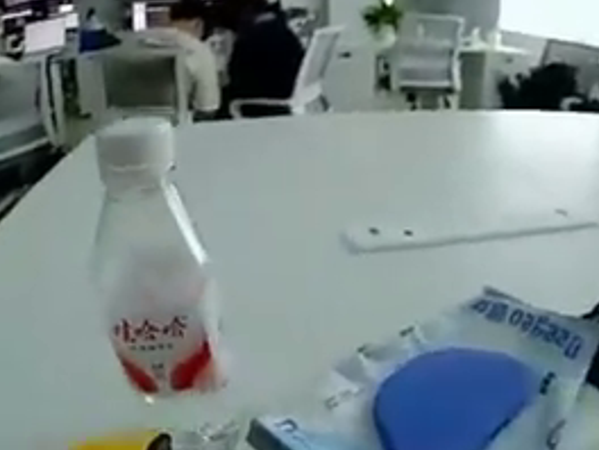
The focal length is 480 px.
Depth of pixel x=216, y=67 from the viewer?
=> 215.8 centimetres
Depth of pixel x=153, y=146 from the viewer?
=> 17.5 centimetres
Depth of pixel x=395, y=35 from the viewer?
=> 314.4 centimetres
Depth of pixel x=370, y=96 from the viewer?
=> 303.3 centimetres
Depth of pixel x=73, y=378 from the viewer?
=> 30.2 centimetres
